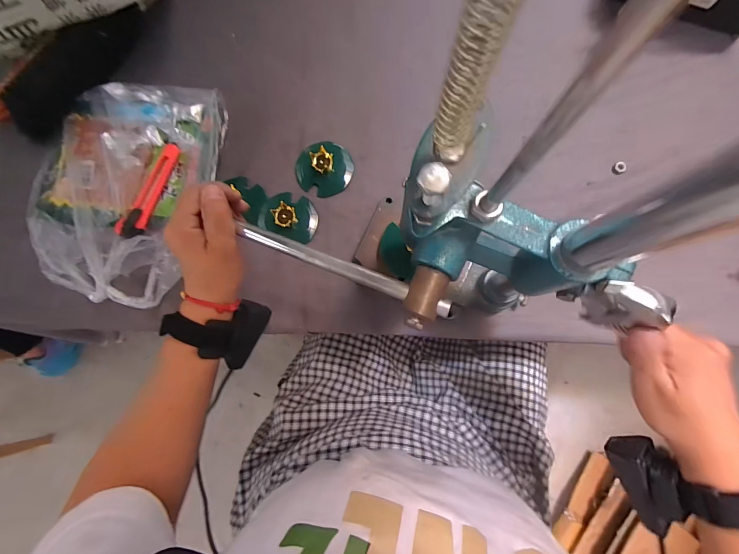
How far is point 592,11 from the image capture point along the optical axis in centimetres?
50.5

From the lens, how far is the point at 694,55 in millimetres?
474

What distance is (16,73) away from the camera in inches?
18.06

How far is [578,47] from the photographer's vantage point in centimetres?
50.1

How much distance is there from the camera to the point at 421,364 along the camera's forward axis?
58.4 centimetres

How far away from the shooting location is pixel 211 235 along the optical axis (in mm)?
290

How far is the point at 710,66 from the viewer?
469 millimetres

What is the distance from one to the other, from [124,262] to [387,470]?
0.406 metres

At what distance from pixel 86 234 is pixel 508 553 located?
0.529 meters

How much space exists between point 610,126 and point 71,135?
0.702m

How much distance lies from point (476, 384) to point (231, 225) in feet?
1.434

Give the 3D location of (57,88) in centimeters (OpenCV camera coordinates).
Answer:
(-42.0, -25.4, 47.4)

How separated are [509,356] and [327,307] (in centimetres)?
31.0

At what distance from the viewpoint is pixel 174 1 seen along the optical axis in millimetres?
519

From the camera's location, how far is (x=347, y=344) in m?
0.563

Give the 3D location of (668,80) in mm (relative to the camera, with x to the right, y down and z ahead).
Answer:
(395, -260, 465)

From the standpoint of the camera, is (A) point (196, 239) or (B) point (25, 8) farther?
(B) point (25, 8)

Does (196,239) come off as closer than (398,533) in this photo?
No

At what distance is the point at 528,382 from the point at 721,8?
55.6 centimetres

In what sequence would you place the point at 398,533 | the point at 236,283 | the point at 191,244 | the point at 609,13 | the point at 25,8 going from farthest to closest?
the point at 609,13 → the point at 25,8 → the point at 236,283 → the point at 191,244 → the point at 398,533

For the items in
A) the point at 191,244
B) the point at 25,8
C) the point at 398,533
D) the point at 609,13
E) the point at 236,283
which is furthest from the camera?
the point at 609,13

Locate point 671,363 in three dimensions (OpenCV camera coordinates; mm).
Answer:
(214, 61, 249)

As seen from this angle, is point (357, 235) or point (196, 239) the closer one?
point (196, 239)
